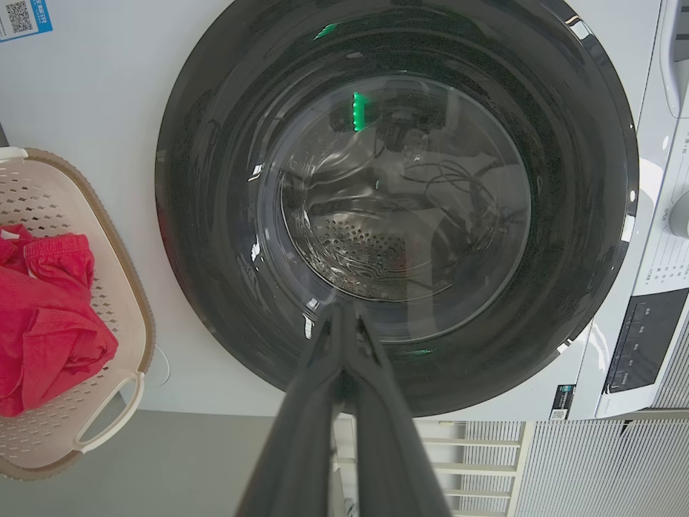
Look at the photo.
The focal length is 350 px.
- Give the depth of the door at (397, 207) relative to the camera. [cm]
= 36.6
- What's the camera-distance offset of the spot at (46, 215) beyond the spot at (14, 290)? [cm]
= 7.9
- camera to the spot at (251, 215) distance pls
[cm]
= 36.2
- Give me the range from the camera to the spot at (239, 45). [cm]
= 27.0
